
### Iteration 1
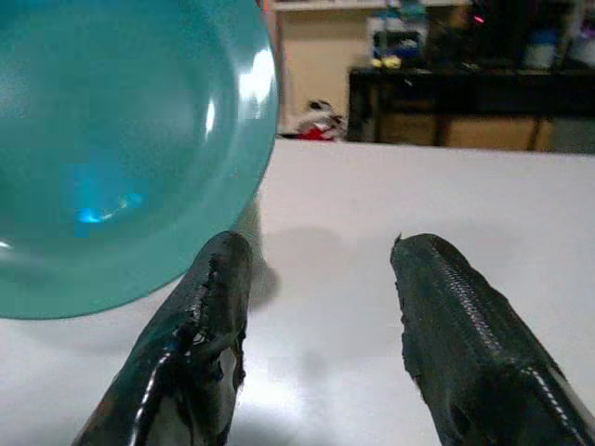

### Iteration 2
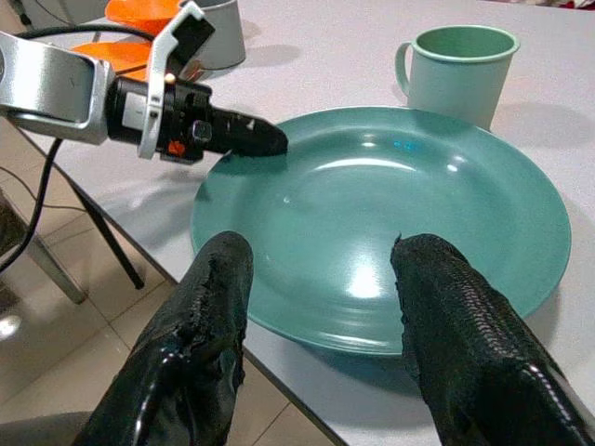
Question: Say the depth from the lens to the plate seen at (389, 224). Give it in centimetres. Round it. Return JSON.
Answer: {"value_cm": 27}

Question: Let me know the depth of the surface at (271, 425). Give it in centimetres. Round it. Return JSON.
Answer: {"value_cm": 81}

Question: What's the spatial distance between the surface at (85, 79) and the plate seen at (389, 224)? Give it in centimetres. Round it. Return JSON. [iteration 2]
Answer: {"value_cm": 22}

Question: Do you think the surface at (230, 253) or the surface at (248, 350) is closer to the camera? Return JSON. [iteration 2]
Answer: {"value": "surface at (230, 253)"}

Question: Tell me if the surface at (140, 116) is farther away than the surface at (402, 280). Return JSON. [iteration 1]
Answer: {"value": true}

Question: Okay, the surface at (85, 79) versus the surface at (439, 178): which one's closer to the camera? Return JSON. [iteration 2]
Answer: {"value": "surface at (85, 79)"}

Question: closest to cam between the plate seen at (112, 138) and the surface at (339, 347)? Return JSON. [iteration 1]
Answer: {"value": "plate seen at (112, 138)"}

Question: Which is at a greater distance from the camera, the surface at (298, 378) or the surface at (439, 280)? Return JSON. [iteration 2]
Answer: {"value": "surface at (298, 378)"}

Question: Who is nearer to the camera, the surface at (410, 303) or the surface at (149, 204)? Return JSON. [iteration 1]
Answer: {"value": "surface at (410, 303)"}

